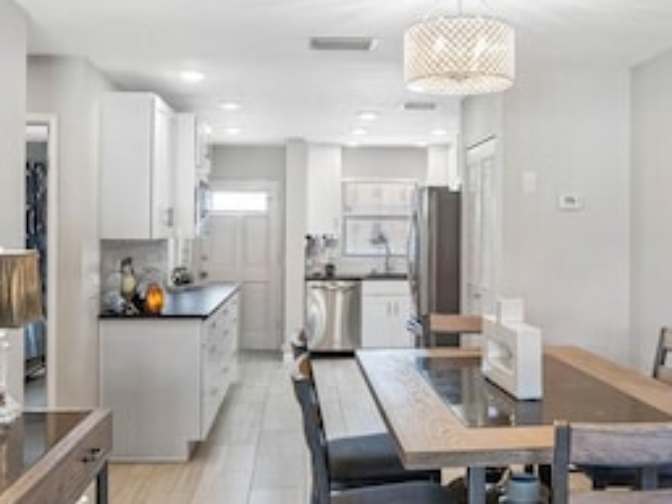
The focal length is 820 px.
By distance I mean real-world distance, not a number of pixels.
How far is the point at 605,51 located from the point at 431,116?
2.64 meters

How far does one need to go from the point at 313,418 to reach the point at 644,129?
3.23 m

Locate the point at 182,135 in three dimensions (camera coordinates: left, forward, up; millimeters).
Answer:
(1133, 6177, 874)

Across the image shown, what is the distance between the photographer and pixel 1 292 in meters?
2.55

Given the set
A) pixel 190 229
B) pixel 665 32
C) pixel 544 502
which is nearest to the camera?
pixel 544 502

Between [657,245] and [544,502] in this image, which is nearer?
[544,502]

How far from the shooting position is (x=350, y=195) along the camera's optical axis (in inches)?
374

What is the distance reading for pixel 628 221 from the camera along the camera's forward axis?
4823mm

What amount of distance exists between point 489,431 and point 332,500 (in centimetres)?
55

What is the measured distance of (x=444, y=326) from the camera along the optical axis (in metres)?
3.84

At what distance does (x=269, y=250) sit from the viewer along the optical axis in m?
9.30

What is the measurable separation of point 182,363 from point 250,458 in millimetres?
709

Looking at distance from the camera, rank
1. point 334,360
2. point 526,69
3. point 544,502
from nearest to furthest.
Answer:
point 544,502
point 526,69
point 334,360

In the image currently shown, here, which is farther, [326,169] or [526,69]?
[326,169]

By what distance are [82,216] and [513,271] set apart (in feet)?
8.41

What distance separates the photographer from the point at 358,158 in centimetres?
956

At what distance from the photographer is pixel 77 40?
4356mm

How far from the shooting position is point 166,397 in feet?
16.5

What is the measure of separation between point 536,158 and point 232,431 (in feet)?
9.04

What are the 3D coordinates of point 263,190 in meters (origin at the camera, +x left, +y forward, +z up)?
(0.80, 9.31, 0.70)

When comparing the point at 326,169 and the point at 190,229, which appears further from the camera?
the point at 326,169

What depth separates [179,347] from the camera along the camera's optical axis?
5.03m

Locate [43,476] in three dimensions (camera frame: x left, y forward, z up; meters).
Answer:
(0.79, 2.29, -0.61)
